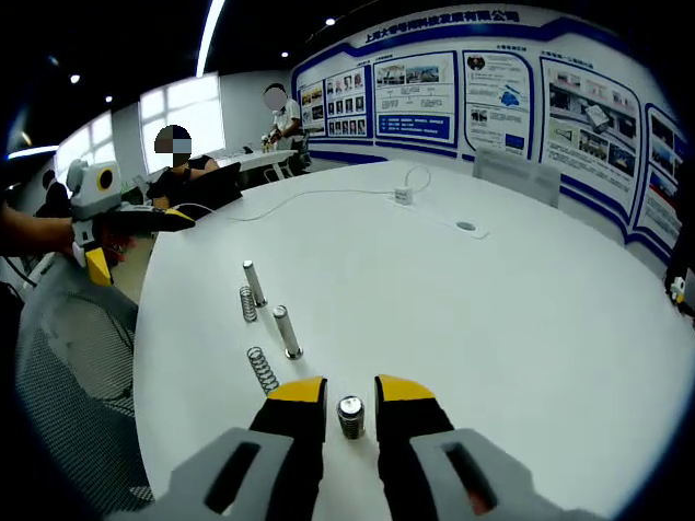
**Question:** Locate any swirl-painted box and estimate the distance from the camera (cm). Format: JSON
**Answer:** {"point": null, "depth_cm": null}

**Question:** Which is closer to where the photo was taken from, the surface at column 390, row 332 or the surface at column 252, row 246? Format: JSON
**Answer:** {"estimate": "surface at column 390, row 332"}

**Question:** Depth ordering question: the surface at column 534, row 171 in front of the surface at column 495, row 392 relative to the camera? Format: JSON
**Answer:** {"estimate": false}

**Question:** At which pixel can you see a short upright metal pin, and how far away, in cm? Format: JSON
**Answer:** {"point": [350, 416], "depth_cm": 10.2}

